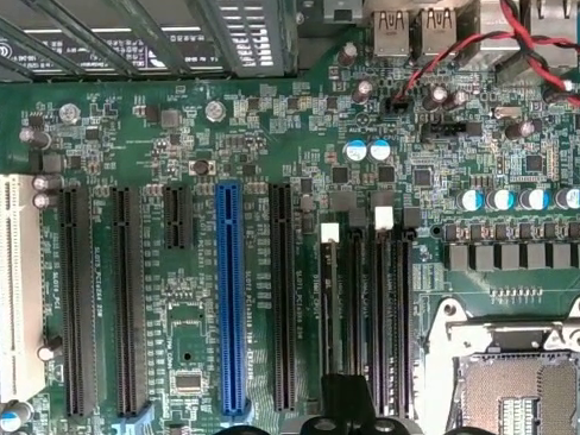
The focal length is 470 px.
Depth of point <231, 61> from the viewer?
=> 169 mm.
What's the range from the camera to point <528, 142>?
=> 187 mm.
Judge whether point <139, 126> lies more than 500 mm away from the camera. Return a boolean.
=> False
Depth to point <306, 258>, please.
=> 190 mm.
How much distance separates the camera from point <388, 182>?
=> 189 mm.
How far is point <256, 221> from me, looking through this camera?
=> 190 mm.
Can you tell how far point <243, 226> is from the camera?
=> 189 mm.
